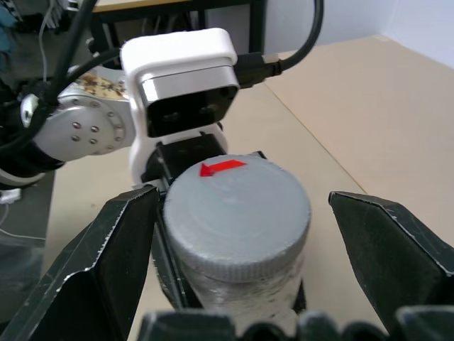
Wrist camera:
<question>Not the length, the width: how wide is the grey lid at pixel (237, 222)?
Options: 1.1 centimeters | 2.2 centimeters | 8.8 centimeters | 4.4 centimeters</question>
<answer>4.4 centimeters</answer>
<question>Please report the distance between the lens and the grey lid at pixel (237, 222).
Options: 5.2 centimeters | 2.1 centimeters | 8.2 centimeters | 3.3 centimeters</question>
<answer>8.2 centimeters</answer>
